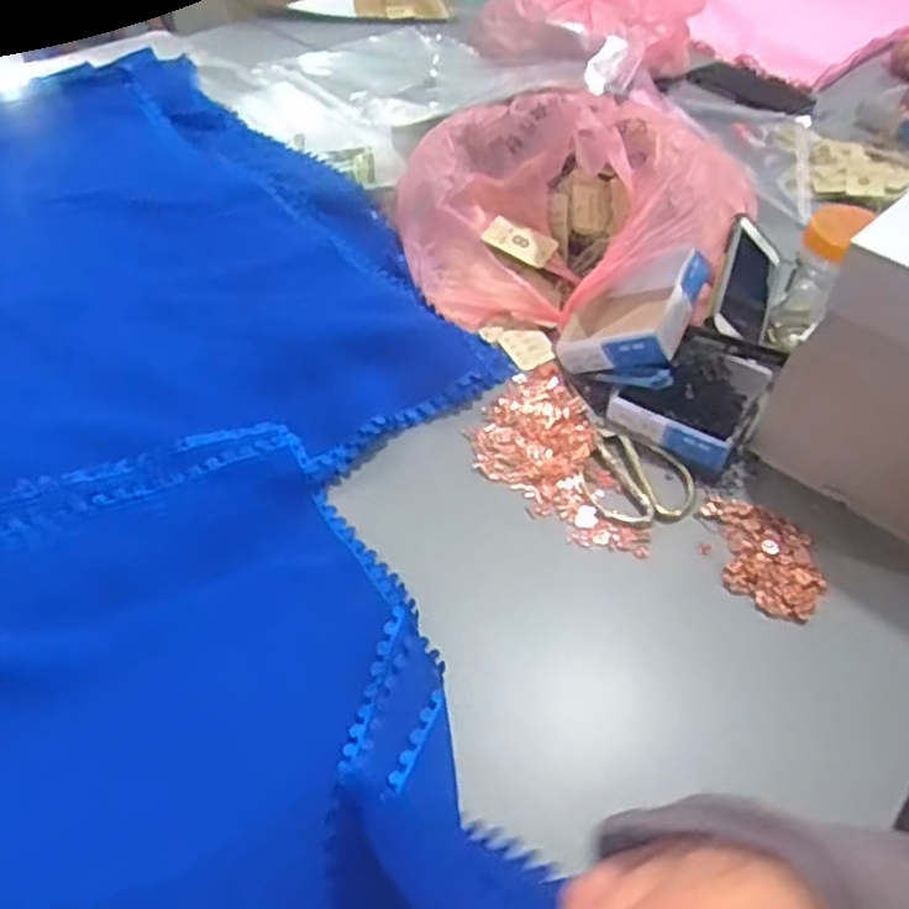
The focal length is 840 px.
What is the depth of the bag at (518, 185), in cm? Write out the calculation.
Endpoints: (395, 210), (755, 210)
Physical size ~ 32.3 cm
Apparent size = 755 - 395 = 360 px
Depth = focal length * physical size / apparent size = 840 * 32.3 / 360 = 75.4 cm
